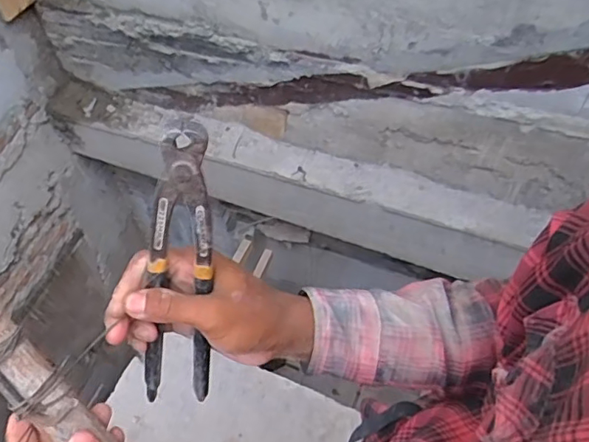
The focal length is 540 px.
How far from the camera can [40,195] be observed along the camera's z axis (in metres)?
2.607

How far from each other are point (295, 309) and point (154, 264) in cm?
10.5

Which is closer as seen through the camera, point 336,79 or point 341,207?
point 336,79

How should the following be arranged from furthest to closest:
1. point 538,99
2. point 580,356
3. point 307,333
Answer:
point 538,99 → point 307,333 → point 580,356

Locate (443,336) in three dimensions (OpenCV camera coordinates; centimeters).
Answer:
(11.3, 8.7, 41.0)

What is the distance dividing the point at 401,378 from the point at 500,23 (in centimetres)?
142.6

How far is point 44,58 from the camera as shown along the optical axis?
2.420 metres

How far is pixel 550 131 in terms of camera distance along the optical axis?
5.853 ft

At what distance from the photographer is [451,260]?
227.2 cm

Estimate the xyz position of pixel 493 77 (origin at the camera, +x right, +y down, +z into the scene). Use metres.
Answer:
(0.619, -0.446, 1.707)

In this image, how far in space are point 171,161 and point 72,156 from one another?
2660 mm

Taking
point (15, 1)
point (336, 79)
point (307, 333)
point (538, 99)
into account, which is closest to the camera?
point (307, 333)

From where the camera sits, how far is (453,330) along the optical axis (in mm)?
414

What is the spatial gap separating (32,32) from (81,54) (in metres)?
0.227

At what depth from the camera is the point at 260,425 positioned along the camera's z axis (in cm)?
147.9

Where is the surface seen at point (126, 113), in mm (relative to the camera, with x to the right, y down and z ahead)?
(-782, -502, 2484)

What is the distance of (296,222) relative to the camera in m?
2.436

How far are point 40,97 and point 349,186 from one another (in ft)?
4.890

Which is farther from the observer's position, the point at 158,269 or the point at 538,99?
the point at 538,99

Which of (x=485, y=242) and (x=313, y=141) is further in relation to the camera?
(x=313, y=141)

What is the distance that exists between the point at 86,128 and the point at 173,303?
94.19 inches

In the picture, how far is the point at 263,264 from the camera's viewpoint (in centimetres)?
230.3

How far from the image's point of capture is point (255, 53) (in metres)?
2.016
